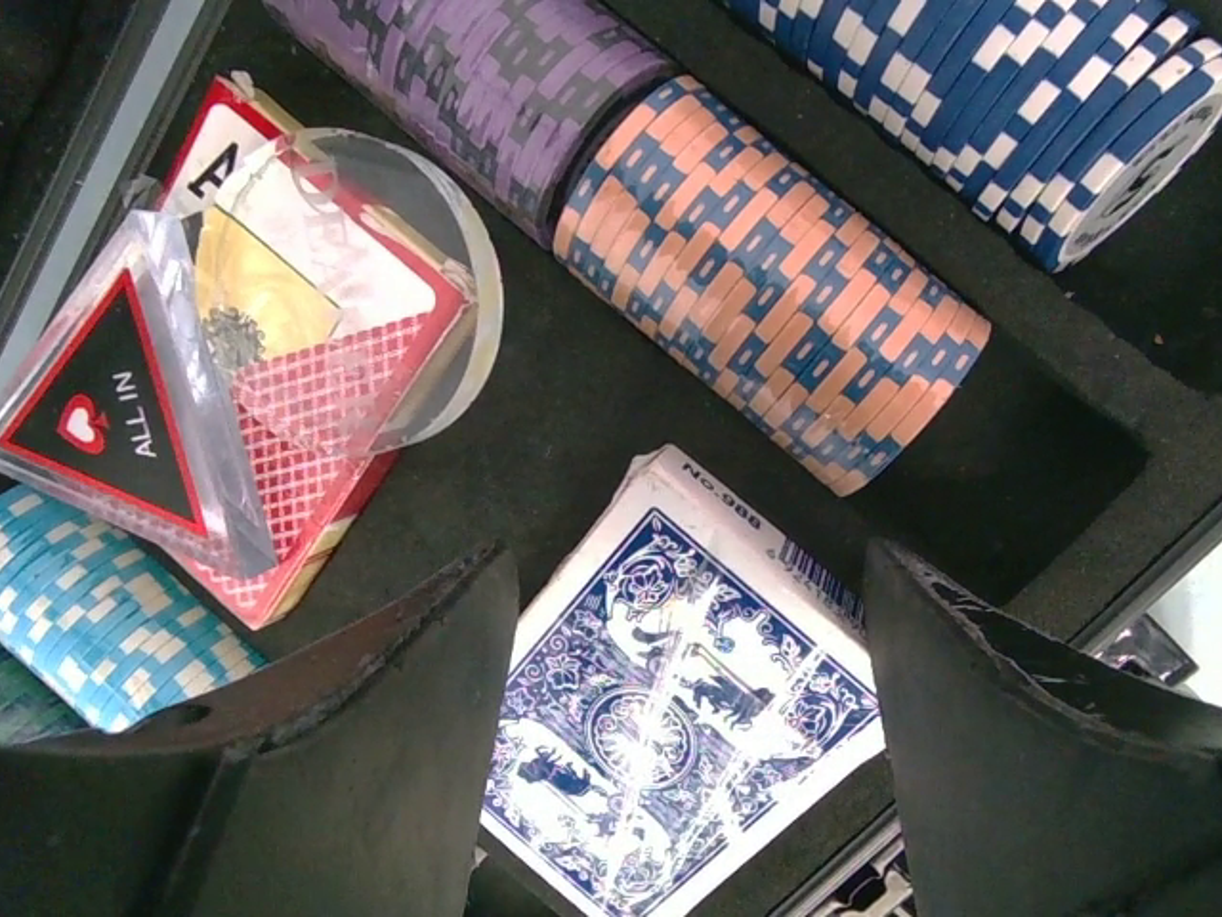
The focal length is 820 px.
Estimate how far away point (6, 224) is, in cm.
17.1
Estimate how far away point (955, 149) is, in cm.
12.8
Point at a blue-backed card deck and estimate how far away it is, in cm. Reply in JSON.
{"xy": [688, 715], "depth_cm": 15.7}
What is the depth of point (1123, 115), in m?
0.116
